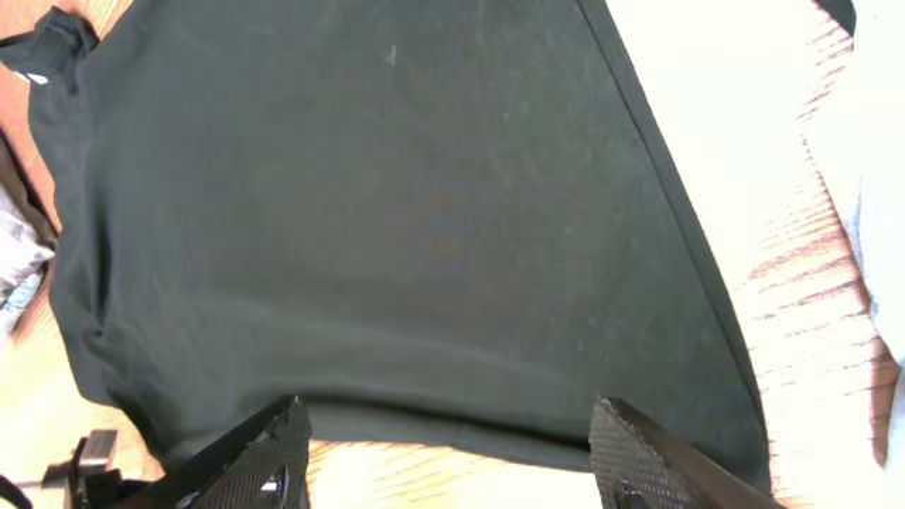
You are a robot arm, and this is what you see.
- Is the black cloth at (382,231) further left than the gripper is?
- Yes.
- How far away does the black cloth at (382,231) sit from the point where this was shot? Measure in inches.
- 11.5 in.
